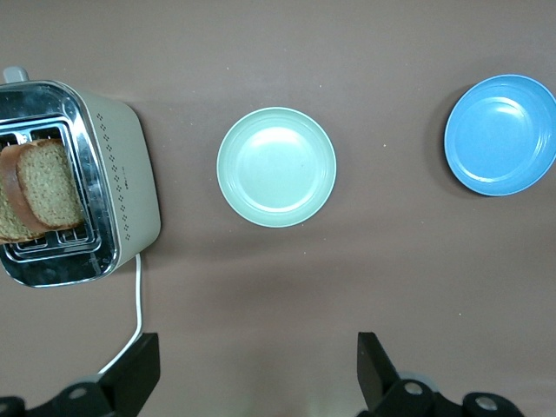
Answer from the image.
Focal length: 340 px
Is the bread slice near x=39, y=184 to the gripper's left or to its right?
I'm going with left.

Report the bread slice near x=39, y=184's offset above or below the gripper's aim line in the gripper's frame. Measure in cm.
The up/down move of the end effector in its own frame that lines it up with the bread slice near x=39, y=184 is 7.4 cm up.

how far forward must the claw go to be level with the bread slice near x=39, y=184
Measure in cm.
21.8 cm from the fingertips.

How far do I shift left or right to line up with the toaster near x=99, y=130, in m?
Roughly 0.217 m to the left.

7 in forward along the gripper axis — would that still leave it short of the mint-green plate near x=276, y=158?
yes

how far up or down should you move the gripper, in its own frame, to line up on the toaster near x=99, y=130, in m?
In gripper coordinates, the vertical correction needed to align with the toaster near x=99, y=130 is 0.141 m up.

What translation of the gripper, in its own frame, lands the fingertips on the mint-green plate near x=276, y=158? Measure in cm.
The gripper should go 0.3 cm to the right, 11.7 cm up and 42.2 cm forward.

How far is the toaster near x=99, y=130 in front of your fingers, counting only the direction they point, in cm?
26.6 cm from the fingertips.

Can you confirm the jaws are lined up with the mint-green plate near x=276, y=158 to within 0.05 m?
no

